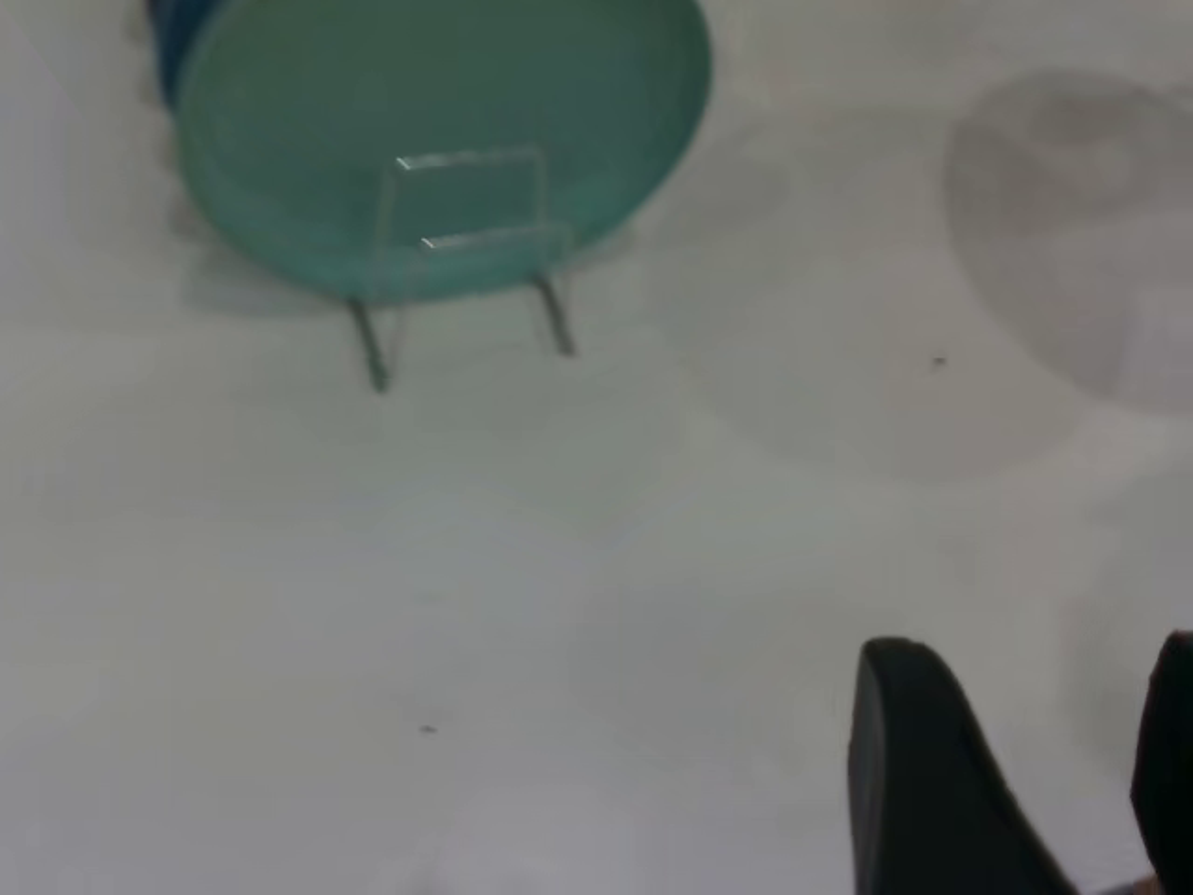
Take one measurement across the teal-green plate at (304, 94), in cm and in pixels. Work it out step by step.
True size ≈ 19.8 cm
Opposite edges: (181, 150), (685, 150)
Size in pixels = 685 - 181 = 504 px
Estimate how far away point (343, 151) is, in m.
0.43
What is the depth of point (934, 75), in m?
0.62
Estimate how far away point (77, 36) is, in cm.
53.5
